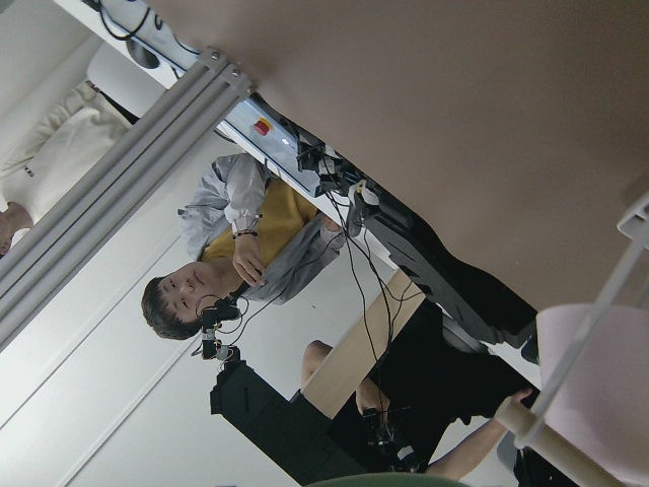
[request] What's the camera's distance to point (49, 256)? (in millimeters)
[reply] Point (49, 256) sits about 511 mm away.
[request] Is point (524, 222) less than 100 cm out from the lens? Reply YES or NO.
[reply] YES
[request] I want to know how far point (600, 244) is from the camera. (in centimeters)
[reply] I'd estimate 36.8 cm.
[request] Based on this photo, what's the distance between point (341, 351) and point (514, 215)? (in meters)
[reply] Looks like 0.782 m.
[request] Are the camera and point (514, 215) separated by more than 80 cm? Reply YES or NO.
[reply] NO
